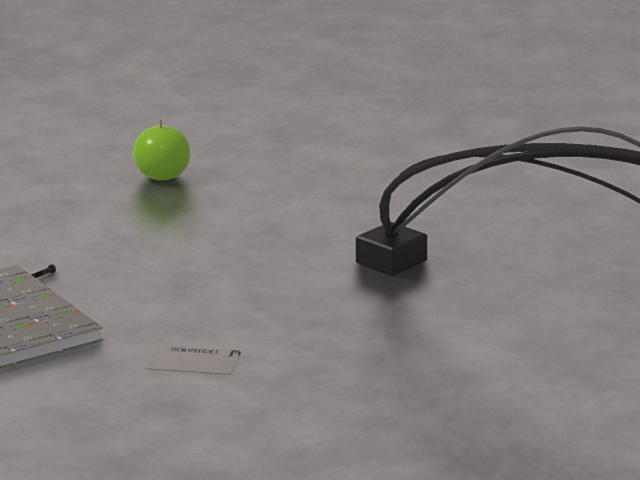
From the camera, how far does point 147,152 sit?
120.87 inches

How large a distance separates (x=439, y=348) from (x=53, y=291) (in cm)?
41.1

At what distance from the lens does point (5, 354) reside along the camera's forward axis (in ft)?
8.694

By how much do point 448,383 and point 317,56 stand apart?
97.5 cm

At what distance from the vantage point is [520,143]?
8.439 ft

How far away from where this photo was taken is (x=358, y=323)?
273.7cm

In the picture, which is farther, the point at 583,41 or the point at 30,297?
the point at 583,41

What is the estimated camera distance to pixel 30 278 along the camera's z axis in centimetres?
281.4

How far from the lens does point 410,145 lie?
125.91 inches

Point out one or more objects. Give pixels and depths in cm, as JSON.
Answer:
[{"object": "card", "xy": [193, 359], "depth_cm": 266.1}]

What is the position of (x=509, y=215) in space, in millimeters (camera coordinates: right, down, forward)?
(211, -27, 2996)

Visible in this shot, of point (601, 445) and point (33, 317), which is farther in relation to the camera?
point (33, 317)

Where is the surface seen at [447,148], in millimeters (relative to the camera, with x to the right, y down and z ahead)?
(151, -108, 3188)

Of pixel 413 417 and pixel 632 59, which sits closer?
pixel 413 417

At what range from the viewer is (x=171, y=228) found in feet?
9.748

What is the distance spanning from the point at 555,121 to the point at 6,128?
666 mm

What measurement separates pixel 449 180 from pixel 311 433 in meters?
0.366

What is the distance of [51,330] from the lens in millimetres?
2695
